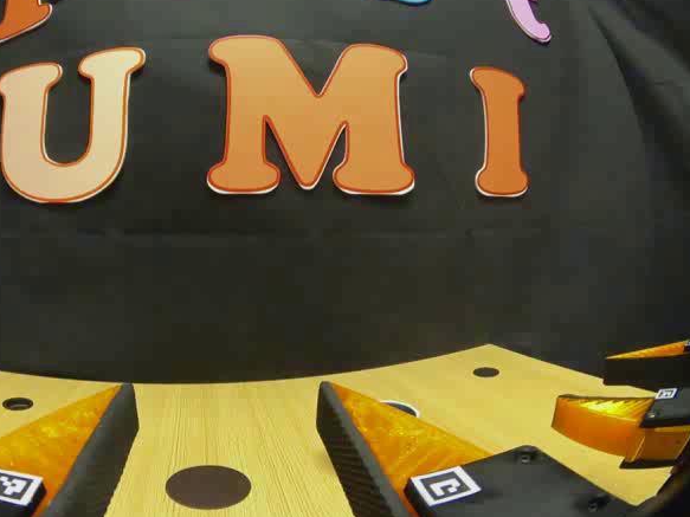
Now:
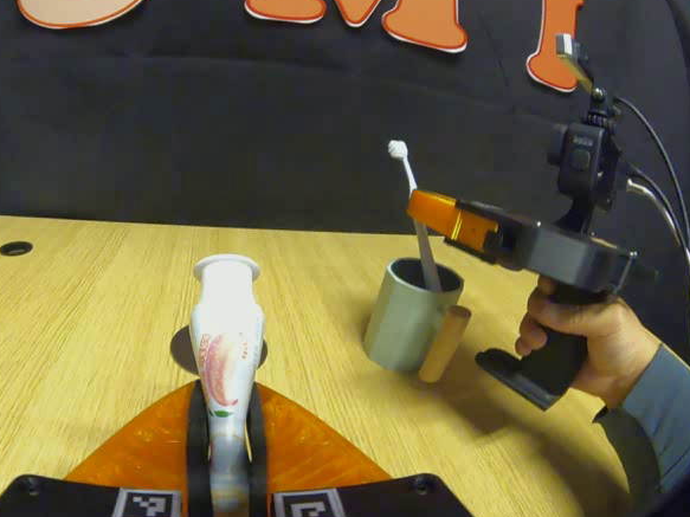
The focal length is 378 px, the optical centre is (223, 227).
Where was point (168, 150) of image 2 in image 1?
[150, 318]
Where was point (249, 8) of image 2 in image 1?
[211, 184]
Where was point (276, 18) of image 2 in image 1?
[236, 191]
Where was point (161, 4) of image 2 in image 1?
[132, 181]
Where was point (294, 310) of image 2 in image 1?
[273, 450]
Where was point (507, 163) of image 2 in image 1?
[470, 281]
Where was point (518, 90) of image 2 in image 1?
[470, 210]
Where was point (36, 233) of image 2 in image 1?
[34, 390]
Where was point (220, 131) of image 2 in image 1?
[196, 299]
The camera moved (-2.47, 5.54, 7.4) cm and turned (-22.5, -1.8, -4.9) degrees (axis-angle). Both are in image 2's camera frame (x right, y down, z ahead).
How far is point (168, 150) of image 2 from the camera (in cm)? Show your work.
Match in image 1: (150, 318)
Lens distortion: too large to triangulate
Depth by eye ≈ 63.2 cm
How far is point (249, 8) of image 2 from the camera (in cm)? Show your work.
Match in image 1: (211, 184)
Lens distortion: too large to triangulate
Depth by eye ≈ 50.6 cm
